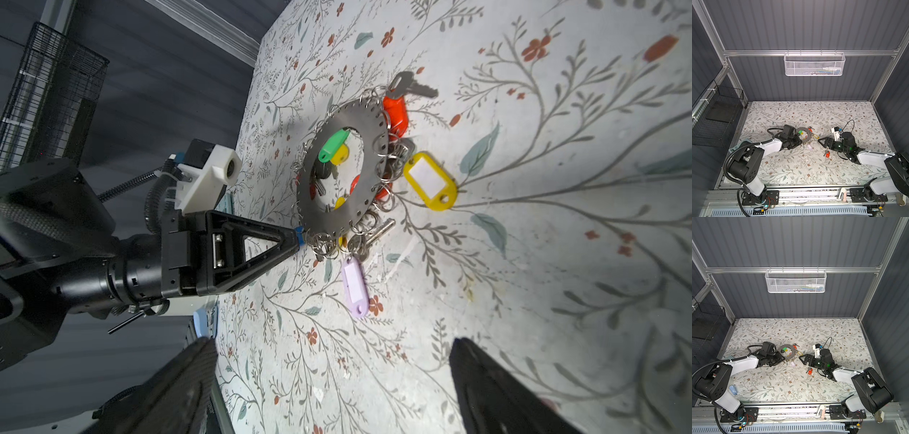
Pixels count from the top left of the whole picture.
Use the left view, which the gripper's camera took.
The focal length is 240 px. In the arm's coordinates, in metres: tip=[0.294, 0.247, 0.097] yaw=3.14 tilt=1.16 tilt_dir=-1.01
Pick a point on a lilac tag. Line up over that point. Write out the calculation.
Lilac tag: at (355, 286)
Spot straight below the gripper: (441, 341)
Error right in the image ≈ -0.067 m
Error up in the image ≈ 0.038 m
Image right, in the arm's axes = (cos(yaw), sin(yaw)) = (cos(3.14), sin(3.14)) = (-1.000, 0.002)
Image up, in the arm's axes = (-sin(yaw), cos(yaw)) = (-0.002, -1.000)
Move = error right · image right + error up · image up = -0.067 · (-1.000, 0.002) + 0.038 · (-0.002, -1.000) = (0.067, -0.038) m
New position = tip + move = (0.294, 0.247) + (0.067, -0.038) = (0.361, 0.209) m
Distance to move = √(0.067² + (-0.038)²) = 0.077 m
Lined up already (within 0.02 m)? 0.077 ≥ 0.02, so no
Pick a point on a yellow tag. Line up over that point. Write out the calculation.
Yellow tag: at (431, 181)
Spot straight below the gripper: (441, 341)
Error right in the image ≈ 0.016 m (measured in the arm's xy plane; from this camera angle, the point appears left of the landing spot)
Error up in the image ≈ 0.093 m
Image right, in the arm's axes = (cos(yaw), sin(yaw)) = (cos(3.14), sin(3.14)) = (-1.000, 0.002)
Image up, in the arm's axes = (-sin(yaw), cos(yaw)) = (-0.002, -1.000)
Move = error right · image right + error up · image up = 0.016 · (-1.000, 0.002) + 0.093 · (-0.002, -1.000) = (-0.016, -0.093) m
New position = tip + move = (0.294, 0.247) + (-0.016, -0.093) = (0.278, 0.154) m
Distance to move = √((-0.016)² + (-0.093)²) = 0.094 m
Lined up already (within 0.02 m)? 0.094 ≥ 0.02, so no
